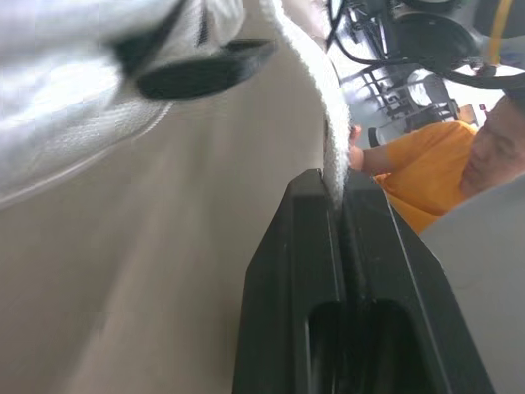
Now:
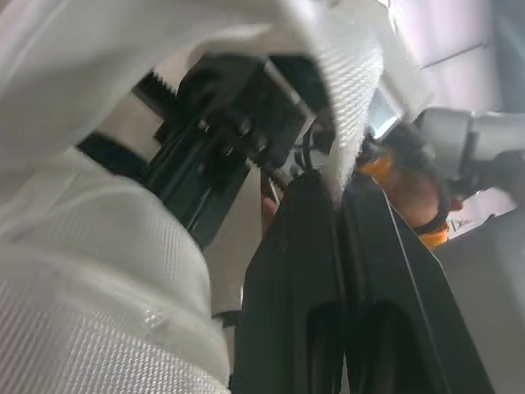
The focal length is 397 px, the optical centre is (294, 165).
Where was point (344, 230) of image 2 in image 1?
on the gripper
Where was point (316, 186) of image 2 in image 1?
on the gripper
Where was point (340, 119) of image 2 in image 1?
moved
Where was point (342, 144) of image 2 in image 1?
moved
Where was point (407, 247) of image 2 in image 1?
on the gripper
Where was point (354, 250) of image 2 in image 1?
on the gripper
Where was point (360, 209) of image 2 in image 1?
on the gripper
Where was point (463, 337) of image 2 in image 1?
on the gripper
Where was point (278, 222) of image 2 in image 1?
on the gripper
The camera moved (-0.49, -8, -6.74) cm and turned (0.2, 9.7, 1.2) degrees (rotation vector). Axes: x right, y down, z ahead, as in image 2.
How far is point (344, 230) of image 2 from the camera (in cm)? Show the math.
Same point in image 1: it moves with the camera, so can't triangulate
Estimated depth ≈ 6.9 cm
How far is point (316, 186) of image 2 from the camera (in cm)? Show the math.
Same point in image 1: it moves with the camera, so can't triangulate
Estimated depth ≈ 7.8 cm
